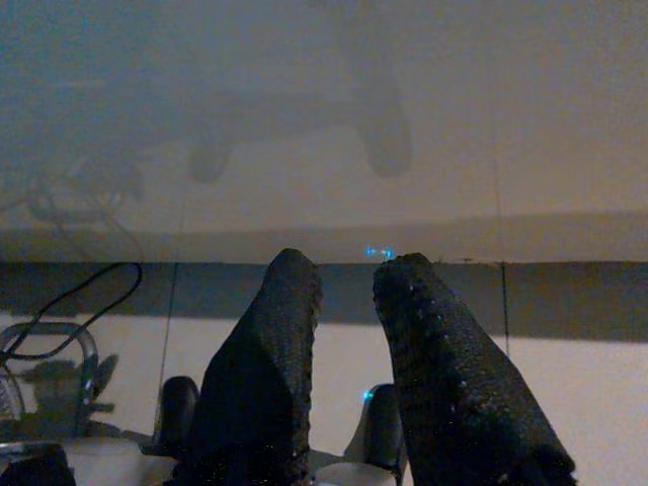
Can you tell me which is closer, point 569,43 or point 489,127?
point 569,43

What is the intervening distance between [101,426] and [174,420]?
0.590 ft

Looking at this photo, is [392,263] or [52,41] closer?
[392,263]

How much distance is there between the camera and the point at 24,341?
2.452 ft

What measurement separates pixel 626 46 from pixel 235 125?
0.193m

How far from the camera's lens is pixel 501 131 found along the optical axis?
0.765 ft

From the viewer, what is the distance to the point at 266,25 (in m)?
0.161

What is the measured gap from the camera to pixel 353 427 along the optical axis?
615 mm

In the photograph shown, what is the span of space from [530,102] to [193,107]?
0.588ft

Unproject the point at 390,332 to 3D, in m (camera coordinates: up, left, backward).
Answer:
(-0.022, -0.015, -0.091)

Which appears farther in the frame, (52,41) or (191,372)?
(191,372)

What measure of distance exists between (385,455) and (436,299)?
1.829ft

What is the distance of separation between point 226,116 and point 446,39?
12.5 centimetres

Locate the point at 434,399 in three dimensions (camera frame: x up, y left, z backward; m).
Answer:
(-0.027, -0.018, -0.065)

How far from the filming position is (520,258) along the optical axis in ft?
1.914

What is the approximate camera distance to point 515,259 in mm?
592

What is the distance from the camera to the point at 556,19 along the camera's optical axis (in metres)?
0.155

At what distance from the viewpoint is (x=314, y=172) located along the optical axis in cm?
29.6

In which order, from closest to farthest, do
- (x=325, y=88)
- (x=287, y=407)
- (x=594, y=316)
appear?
(x=287, y=407)
(x=325, y=88)
(x=594, y=316)

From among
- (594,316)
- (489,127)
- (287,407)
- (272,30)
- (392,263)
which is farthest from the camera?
(594,316)

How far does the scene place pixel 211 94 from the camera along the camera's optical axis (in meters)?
0.208

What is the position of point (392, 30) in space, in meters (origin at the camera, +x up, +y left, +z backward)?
(0.084, -0.028, -0.163)

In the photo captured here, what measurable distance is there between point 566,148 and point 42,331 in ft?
2.880
